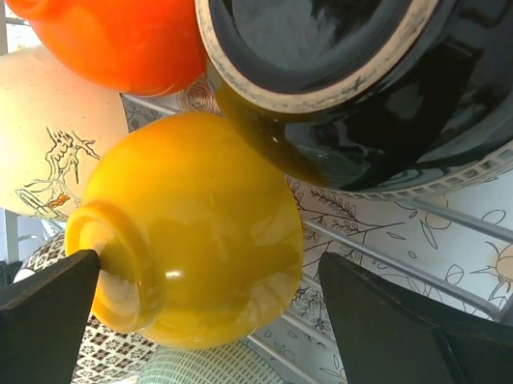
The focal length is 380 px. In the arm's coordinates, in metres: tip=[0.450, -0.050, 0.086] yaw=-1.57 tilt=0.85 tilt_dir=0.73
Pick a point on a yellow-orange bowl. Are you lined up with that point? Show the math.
Yellow-orange bowl: pixel (201, 212)
Where the gripper would land if lowered vertically: (208, 260)
Error right in the image ≈ 0.009 m
Error up in the image ≈ 0.025 m
Image right, in the arm's axes = (cos(yaw), sin(yaw)) = (cos(-1.57), sin(-1.57)) = (0.001, -1.000)
Image up, in the arm's axes = (-sin(yaw), cos(yaw)) = (1.000, 0.001)
Move = error right × image right + error up × image up = 0.009 × (0.001, -1.000) + 0.025 × (1.000, 0.001) = (0.025, -0.009) m
Target = tip + move = (0.450, -0.050) + (0.025, -0.009) = (0.475, -0.059) m
Length of the move = √(0.025² + (-0.009)²) = 0.027 m
Lined up (within 0.02 m)? 0.027 ≥ 0.02, so no
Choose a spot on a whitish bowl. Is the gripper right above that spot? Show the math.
Whitish bowl: pixel (27, 134)
Where the gripper would land if lowered vertically: (208, 260)
Error right in the image ≈ -0.099 m
Error up in the image ≈ 0.045 m
Image right, in the arm's axes = (cos(yaw), sin(yaw)) = (cos(-1.57), sin(-1.57)) = (0.001, -1.000)
Image up, in the arm's axes = (-sin(yaw), cos(yaw)) = (1.000, 0.001)
Move = error right × image right + error up × image up = -0.099 × (0.001, -1.000) + 0.045 × (1.000, 0.001) = (0.045, 0.099) m
Target = tip + move = (0.450, -0.050) + (0.045, 0.099) = (0.495, 0.049) m
Length of the move = √(0.045² + 0.099²) = 0.109 m
Lined up (within 0.02 m)? 0.109 ≥ 0.02, so no
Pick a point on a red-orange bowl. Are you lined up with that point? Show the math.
Red-orange bowl: pixel (114, 28)
Where the gripper would land if lowered vertically: (208, 260)
Error right in the image ≈ -0.034 m
Error up in the image ≈ 0.086 m
Image right, in the arm's axes = (cos(yaw), sin(yaw)) = (cos(-1.57), sin(-1.57)) = (0.001, -1.000)
Image up, in the arm's axes = (-sin(yaw), cos(yaw)) = (1.000, 0.001)
Move = error right × image right + error up × image up = -0.034 × (0.001, -1.000) + 0.086 × (1.000, 0.001) = (0.086, 0.034) m
Target = tip + move = (0.450, -0.050) + (0.086, 0.034) = (0.536, -0.016) m
Length of the move = √(0.086² + 0.034²) = 0.092 m
Lined up (within 0.02 m)? 0.092 ≥ 0.02, so no
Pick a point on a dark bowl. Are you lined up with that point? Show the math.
Dark bowl: pixel (365, 75)
Where the gripper would land if lowered vertically: (208, 260)
Error right in the image ≈ 0.064 m
Error up in the image ≈ 0.064 m
Image right, in the arm's axes = (cos(yaw), sin(yaw)) = (cos(-1.57), sin(-1.57)) = (0.001, -1.000)
Image up, in the arm's axes = (-sin(yaw), cos(yaw)) = (1.000, 0.001)
Move = error right × image right + error up × image up = 0.064 × (0.001, -1.000) + 0.064 × (1.000, 0.001) = (0.064, -0.064) m
Target = tip + move = (0.450, -0.050) + (0.064, -0.064) = (0.514, -0.114) m
Length of the move = √(0.064² + (-0.064)²) = 0.091 m
Lined up (within 0.02 m)? 0.091 ≥ 0.02, so no
